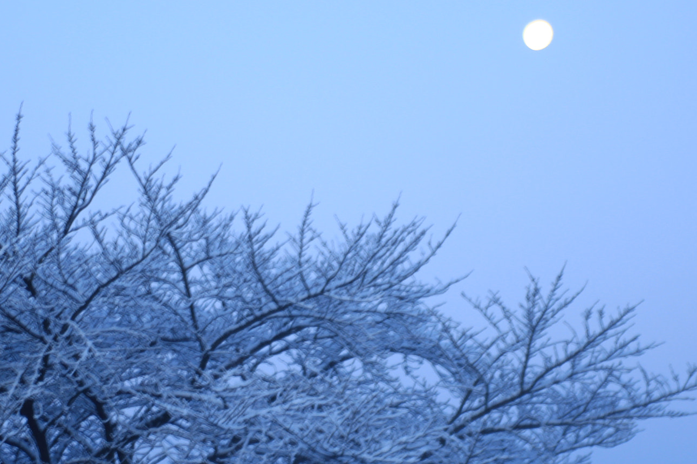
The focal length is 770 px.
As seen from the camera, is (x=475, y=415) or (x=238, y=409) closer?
(x=238, y=409)

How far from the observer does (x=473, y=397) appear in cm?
700

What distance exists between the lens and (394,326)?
799 centimetres

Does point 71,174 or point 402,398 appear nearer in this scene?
point 71,174

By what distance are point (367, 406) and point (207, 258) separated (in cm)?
186

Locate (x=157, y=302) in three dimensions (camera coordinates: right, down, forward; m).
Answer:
(-1.77, 0.65, 7.01)

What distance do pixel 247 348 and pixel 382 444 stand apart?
6.26 ft

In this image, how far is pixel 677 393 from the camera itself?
7.10m

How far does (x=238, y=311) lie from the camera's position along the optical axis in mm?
7400

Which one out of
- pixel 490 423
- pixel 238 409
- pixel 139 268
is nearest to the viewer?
pixel 238 409

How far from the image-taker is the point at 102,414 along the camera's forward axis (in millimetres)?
5959

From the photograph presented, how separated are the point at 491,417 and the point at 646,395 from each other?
145 centimetres

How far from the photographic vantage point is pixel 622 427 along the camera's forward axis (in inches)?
307

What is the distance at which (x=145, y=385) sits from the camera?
598 cm

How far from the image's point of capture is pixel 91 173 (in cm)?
555

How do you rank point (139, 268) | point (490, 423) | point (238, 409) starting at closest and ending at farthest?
1. point (238, 409)
2. point (139, 268)
3. point (490, 423)

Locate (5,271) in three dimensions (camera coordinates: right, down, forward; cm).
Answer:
(-241, 28, 521)

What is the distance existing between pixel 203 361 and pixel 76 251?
6.73ft

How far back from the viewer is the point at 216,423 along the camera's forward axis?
202 inches

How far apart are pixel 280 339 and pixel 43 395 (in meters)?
2.39

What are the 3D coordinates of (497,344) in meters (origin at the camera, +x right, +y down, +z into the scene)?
(1.32, 1.01, 7.06)

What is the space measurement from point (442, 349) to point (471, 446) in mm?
1538
